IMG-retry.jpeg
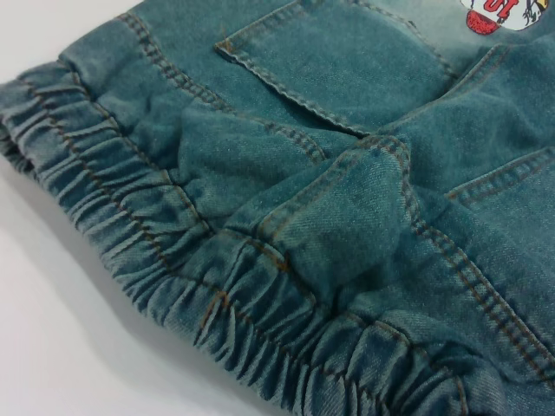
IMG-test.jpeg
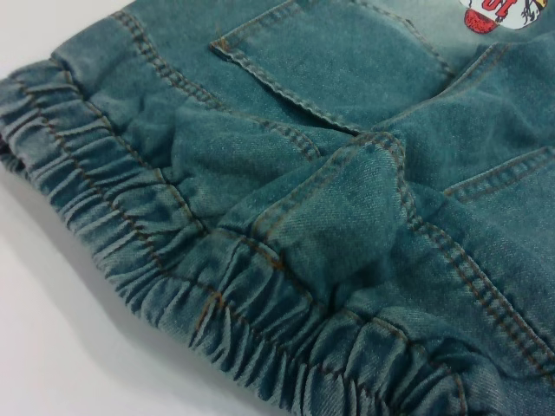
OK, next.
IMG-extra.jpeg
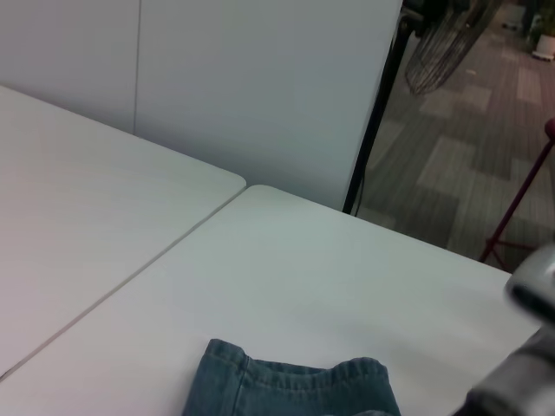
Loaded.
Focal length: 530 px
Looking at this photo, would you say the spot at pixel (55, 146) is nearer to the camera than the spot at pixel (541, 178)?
yes
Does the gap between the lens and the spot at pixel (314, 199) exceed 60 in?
no
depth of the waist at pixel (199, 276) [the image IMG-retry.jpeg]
around 8.2 in
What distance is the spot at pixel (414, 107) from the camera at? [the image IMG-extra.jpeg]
around 148.5 in
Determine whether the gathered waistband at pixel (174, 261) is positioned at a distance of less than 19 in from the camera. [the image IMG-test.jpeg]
yes
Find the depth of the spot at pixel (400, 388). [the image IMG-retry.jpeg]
around 7.9 in
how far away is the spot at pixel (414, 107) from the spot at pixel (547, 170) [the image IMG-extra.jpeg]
around 39.3 in
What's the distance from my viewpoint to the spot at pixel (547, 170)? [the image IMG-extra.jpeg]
around 124.4 in
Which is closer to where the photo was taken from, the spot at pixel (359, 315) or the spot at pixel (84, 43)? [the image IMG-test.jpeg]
the spot at pixel (359, 315)
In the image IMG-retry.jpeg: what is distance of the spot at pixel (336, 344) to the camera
around 8.1 in
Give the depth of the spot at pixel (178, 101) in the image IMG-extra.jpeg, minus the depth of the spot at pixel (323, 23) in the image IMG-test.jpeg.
23.0 in
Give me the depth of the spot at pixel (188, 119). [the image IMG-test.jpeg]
around 10.0 in
